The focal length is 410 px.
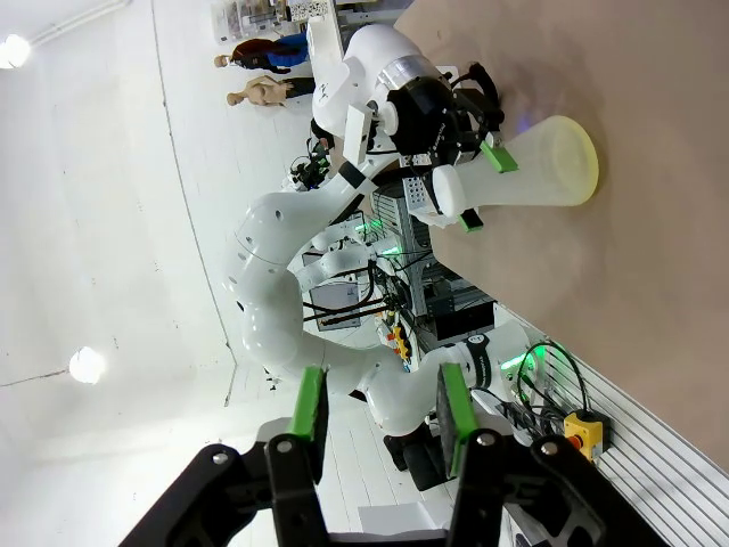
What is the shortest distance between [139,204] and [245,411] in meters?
2.384

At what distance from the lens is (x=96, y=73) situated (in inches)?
125.52

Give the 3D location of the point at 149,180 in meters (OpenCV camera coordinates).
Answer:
(-2.205, -0.979, 3.683)

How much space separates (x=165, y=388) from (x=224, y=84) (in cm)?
339.7

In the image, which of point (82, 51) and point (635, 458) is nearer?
point (635, 458)

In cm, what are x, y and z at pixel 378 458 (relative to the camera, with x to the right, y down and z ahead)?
(8.9, 154.0, 328.2)

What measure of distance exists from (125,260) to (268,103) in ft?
7.210

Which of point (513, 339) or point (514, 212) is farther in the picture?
point (513, 339)

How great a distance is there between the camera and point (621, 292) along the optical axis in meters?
0.398

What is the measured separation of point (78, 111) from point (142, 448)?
352.6 cm

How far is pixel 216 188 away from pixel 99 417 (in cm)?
297.1

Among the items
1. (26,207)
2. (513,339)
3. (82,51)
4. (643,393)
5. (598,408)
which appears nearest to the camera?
(643,393)

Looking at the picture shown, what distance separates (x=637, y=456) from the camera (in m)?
0.568

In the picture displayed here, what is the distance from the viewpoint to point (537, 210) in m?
0.535

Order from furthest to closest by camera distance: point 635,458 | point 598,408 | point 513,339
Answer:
point 513,339 → point 598,408 → point 635,458

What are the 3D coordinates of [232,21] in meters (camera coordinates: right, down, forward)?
(-1.312, -2.487, 3.309)

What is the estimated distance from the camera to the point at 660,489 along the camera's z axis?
502 mm

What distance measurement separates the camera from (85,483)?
9.930 ft

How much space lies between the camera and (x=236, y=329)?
435.3 centimetres

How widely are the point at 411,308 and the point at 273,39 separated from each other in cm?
305.9

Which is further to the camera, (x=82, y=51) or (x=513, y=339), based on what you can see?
(x=82, y=51)

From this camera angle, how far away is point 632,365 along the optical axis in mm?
394

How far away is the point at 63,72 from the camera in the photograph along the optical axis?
3.067m
